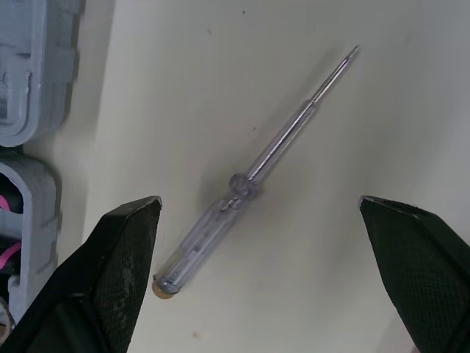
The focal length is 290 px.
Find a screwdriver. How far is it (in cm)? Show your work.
Location: (250, 180)
Opposite edges: (157, 295), (350, 51)
Apparent size = √((350 - 157)² + (295 - 51)²) = 311 px
Real size ≈ 13.7 cm
Distance from the camera = focal length · real size / apparent size = 290 · 13.7 / 311 = 12.8 cm
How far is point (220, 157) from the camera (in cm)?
12.2
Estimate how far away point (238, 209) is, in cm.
12.6
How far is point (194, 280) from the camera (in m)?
0.139
